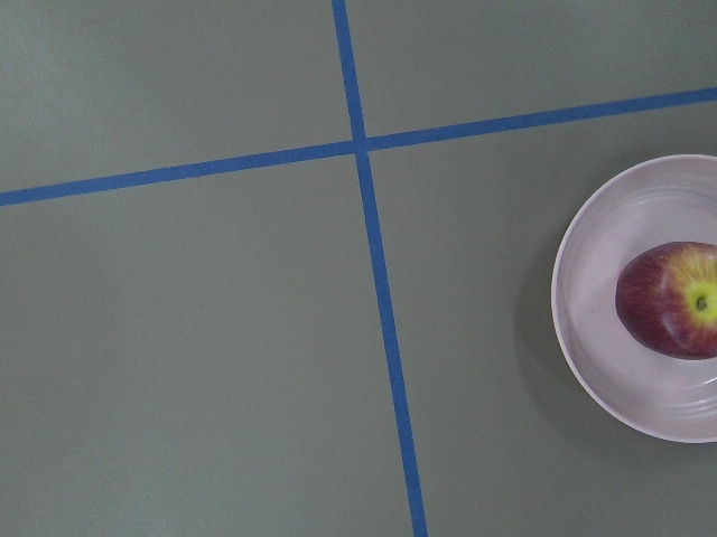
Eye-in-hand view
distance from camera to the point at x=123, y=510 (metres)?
That's 0.375 metres.
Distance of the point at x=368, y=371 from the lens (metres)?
It's about 0.380 metres away.
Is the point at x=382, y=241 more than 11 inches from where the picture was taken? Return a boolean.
true
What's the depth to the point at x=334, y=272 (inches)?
Roughly 15.1 inches from the viewpoint.
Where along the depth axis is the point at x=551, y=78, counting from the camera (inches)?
I'd estimate 15.3 inches.
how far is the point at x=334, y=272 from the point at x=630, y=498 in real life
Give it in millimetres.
The distance is about 272 millimetres.
